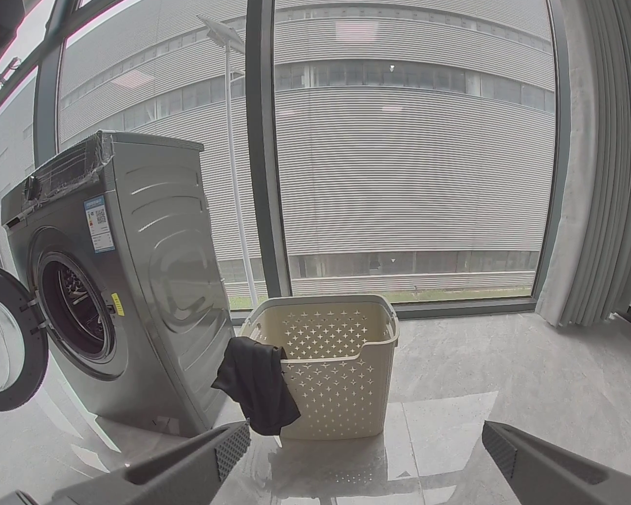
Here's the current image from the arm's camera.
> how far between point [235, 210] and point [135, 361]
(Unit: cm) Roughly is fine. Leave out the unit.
80
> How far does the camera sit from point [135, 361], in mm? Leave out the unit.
547
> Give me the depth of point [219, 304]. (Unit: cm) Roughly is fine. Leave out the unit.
85
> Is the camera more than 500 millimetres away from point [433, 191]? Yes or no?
Yes
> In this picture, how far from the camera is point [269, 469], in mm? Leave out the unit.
527
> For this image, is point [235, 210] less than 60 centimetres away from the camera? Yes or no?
No
